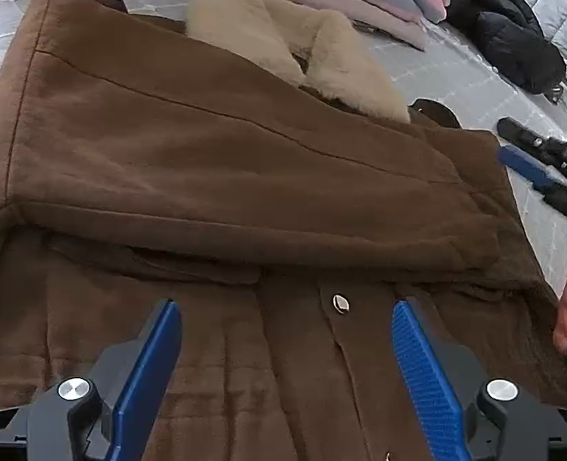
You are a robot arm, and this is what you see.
Measured from the camera, the spot at (289, 369) sits behind the spot at (57, 322) by 54 millimeters.
Of the spot at (280, 124) and the spot at (386, 35), the one sitting further away is the spot at (386, 35).
The distance of the spot at (280, 124) from the spot at (193, 226) is about 136 millimeters.
From the look of it, the spot at (193, 226) is 236 millimeters from the camera.
The z-distance from the camera to the spot at (32, 42) is 254 millimeters.
The distance from the camera to the spot at (254, 262) is 255 millimeters.
